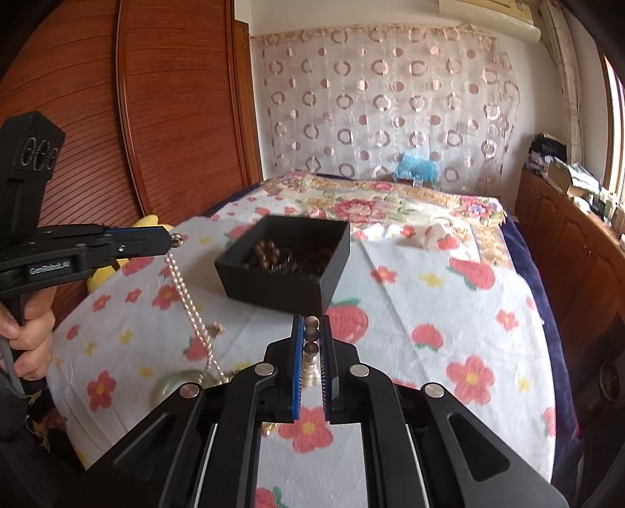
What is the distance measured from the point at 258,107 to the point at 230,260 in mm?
2318

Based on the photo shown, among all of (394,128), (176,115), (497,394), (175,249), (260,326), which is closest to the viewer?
(497,394)

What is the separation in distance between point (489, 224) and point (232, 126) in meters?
1.478

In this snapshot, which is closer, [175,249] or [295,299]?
[295,299]

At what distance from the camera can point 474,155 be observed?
4.868 feet

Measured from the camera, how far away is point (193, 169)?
39.66 inches

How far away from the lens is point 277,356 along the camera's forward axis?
9.0 centimetres

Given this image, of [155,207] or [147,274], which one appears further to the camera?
[155,207]

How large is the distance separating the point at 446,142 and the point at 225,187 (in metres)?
1.713

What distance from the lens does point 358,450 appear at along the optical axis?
14.0cm

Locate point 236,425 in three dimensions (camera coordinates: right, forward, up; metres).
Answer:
(-0.021, 0.053, -0.045)

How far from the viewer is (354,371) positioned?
78 millimetres

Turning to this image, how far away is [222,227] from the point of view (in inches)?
17.87

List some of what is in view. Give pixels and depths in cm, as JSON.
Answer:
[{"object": "box", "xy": [289, 262], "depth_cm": 31.0}]

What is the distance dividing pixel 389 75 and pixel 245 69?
1.295 m

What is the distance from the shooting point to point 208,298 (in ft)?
0.958

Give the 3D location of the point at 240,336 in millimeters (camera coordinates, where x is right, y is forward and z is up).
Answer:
(-76, 241, -78)

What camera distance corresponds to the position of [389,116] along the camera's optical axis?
164.1 centimetres
